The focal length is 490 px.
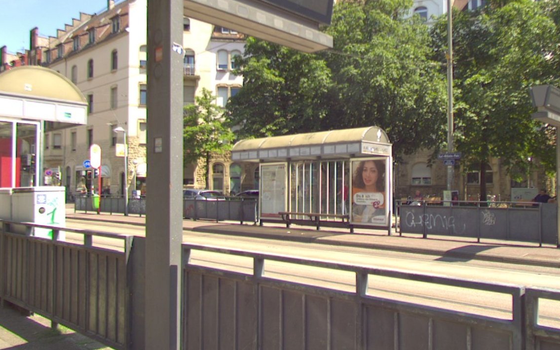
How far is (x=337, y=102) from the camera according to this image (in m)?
27.3

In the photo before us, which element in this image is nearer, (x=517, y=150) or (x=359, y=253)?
(x=359, y=253)

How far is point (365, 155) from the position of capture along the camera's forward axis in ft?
45.6

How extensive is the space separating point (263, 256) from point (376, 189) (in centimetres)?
430

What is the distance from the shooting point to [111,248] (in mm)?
12523

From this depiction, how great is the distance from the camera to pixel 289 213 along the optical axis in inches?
603

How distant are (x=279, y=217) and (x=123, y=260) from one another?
6.65m

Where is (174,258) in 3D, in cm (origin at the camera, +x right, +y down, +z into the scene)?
(-224, 171, 1057)

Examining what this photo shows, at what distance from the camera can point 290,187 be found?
1599 cm

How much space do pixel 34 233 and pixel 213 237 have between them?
9965 millimetres

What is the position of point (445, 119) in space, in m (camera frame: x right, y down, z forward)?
(8.36, -2.71, 24.39)

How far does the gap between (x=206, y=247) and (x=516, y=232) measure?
24.6 feet

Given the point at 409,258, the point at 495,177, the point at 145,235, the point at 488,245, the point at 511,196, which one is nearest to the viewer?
the point at 409,258

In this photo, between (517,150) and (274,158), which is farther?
(517,150)

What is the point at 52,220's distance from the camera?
533cm

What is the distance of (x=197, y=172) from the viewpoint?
4572 centimetres

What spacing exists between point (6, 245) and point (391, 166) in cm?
985

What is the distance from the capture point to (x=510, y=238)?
1098cm

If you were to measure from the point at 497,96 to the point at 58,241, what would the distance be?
55.3 feet

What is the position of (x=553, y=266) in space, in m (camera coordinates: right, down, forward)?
(4.92, 1.59, 8.60)

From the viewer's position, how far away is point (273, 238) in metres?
13.8

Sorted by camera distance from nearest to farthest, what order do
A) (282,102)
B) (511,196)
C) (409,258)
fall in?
(409,258), (282,102), (511,196)

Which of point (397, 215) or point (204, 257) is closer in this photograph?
point (204, 257)
